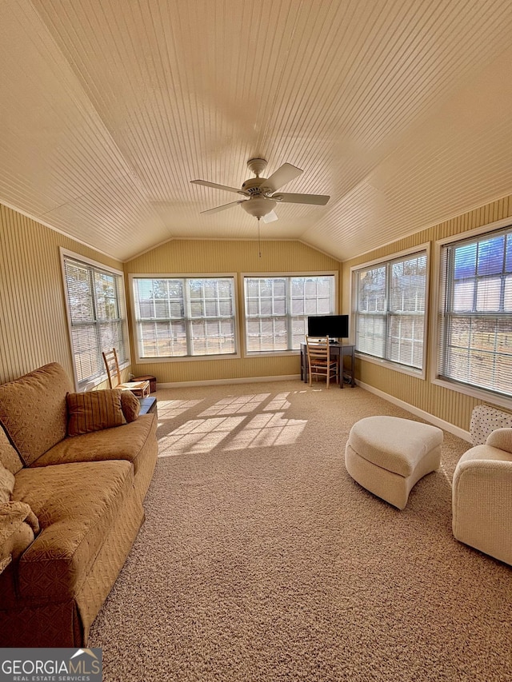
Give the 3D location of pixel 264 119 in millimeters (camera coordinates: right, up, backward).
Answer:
(65, 1722, -2170)

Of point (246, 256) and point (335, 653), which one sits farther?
point (246, 256)

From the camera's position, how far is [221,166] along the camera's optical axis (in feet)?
9.26

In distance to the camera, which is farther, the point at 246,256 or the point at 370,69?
the point at 246,256

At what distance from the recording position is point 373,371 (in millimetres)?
4895

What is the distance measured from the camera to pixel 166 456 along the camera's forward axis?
9.64 feet

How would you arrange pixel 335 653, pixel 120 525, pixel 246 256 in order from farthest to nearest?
1. pixel 246 256
2. pixel 120 525
3. pixel 335 653

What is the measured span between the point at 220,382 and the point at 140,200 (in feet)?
11.5

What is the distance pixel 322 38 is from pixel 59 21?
4.45ft

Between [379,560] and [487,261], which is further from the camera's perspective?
[487,261]

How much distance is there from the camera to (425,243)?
3525mm

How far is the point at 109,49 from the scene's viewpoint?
1.55 metres

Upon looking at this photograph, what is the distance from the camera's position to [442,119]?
81.9 inches

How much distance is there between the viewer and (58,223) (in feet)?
9.86

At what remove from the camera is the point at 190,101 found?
195 centimetres

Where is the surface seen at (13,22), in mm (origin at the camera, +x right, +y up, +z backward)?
(-1160, 1521, -1334)

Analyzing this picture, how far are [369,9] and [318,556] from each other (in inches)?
118

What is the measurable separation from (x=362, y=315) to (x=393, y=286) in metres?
1.03

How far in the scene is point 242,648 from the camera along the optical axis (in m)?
1.24

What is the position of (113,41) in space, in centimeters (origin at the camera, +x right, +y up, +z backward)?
(-77, 162, -151)

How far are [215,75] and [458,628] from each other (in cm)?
326

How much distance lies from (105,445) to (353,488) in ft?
6.59

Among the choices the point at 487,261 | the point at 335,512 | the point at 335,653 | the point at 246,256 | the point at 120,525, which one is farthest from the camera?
the point at 246,256
